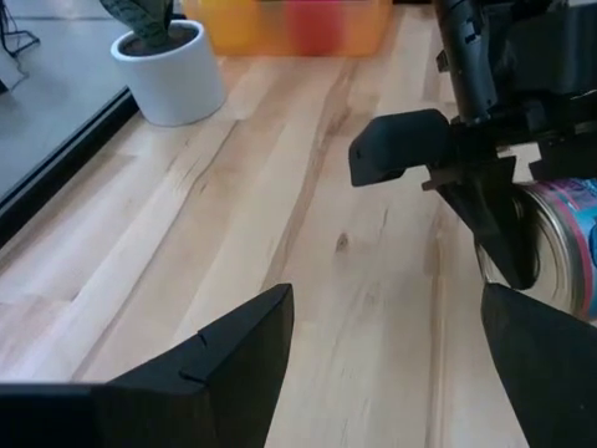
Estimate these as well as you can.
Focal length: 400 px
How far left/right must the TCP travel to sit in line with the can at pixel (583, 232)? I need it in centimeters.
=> Right by 9.7 cm.
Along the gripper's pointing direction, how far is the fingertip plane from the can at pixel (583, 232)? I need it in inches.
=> 3.1 in.
